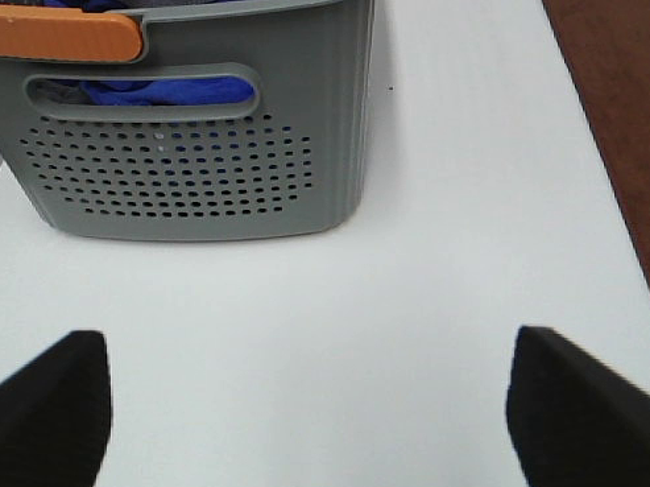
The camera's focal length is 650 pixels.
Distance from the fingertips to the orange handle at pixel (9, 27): 255 millimeters.
